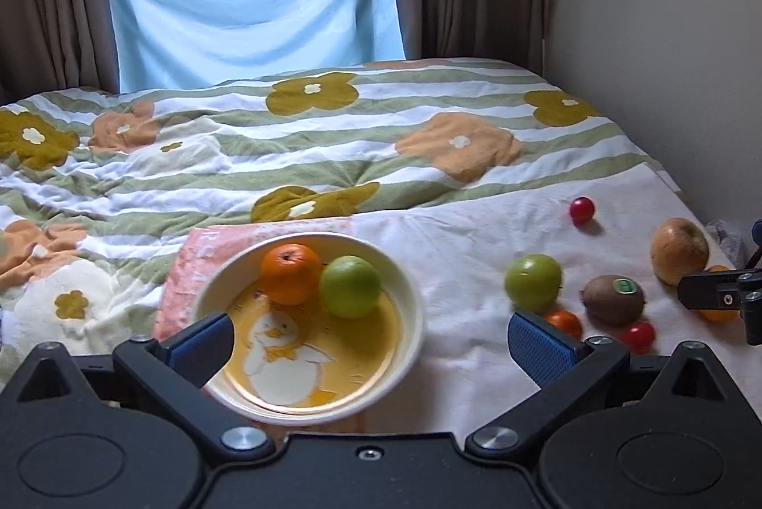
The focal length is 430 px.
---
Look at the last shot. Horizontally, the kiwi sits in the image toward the right.
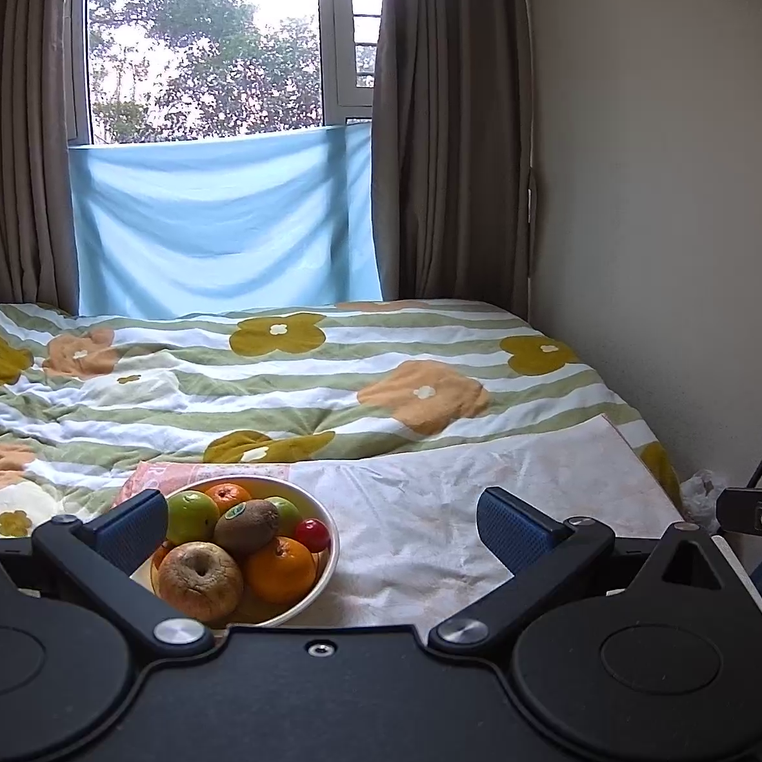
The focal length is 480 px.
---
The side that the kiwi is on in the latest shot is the left.
